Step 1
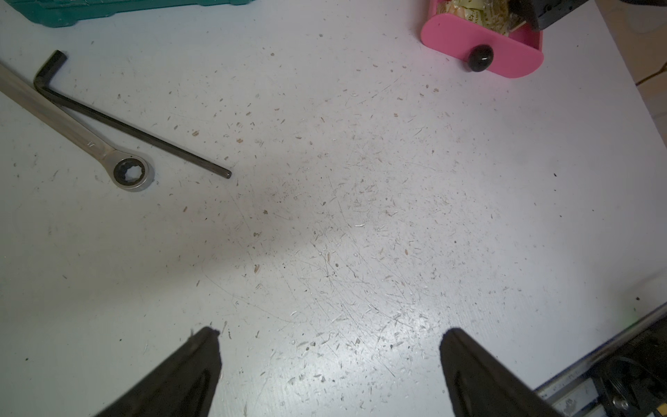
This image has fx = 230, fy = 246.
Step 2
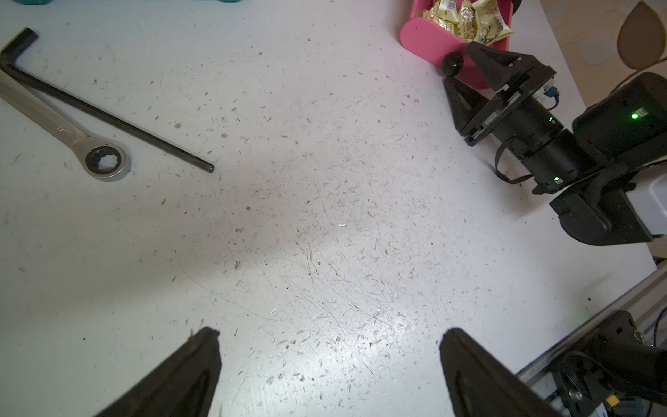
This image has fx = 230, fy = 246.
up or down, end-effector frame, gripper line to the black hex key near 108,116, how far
6.1 cm up in the wrist view.
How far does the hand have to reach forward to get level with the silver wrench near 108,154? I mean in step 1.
Approximately 15.5 cm.
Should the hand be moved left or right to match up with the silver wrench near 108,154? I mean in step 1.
Going by the photo, left.
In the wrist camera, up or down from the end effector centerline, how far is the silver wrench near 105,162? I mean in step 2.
The silver wrench near 105,162 is 2.5 cm up.
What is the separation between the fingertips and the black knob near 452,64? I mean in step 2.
It's 39.5 cm.
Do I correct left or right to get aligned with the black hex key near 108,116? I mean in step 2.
I'd say left.
